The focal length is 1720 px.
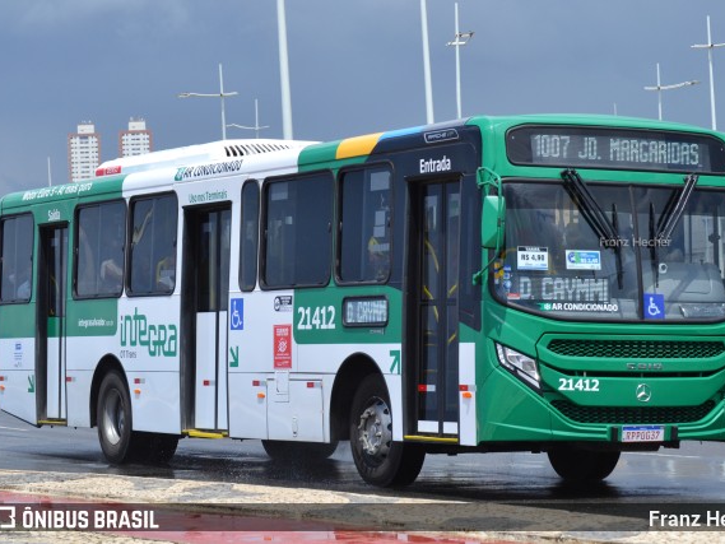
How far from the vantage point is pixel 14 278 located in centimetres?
2278

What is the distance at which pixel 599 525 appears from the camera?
10998 mm

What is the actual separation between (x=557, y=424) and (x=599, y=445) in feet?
1.47

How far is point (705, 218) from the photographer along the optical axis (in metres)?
14.6

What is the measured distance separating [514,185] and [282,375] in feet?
12.9

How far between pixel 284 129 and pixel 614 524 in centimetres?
2602

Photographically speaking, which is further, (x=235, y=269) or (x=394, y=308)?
(x=235, y=269)

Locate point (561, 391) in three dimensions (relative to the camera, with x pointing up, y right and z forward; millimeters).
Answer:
(-969, 1608, 13896)

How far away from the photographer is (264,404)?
56.7ft

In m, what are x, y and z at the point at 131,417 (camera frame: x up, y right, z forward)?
(-1.67, -2.66, 19.83)

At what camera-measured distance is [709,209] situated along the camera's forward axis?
14.7 meters

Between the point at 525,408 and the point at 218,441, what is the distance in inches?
491

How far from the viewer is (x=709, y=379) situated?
14380mm

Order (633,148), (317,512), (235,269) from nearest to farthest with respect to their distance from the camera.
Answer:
(317,512), (633,148), (235,269)

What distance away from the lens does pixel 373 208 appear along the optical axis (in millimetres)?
15695

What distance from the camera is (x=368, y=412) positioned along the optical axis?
15.6 m

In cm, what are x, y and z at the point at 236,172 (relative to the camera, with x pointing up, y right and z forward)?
(104, -132, 1801)

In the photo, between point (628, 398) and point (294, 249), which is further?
point (294, 249)

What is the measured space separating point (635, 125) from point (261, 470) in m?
6.45

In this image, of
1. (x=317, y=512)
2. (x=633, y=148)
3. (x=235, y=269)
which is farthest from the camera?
(x=235, y=269)

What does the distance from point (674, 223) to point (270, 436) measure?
4.88 meters

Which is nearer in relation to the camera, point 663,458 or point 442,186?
point 442,186

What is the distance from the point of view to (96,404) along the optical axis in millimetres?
20833
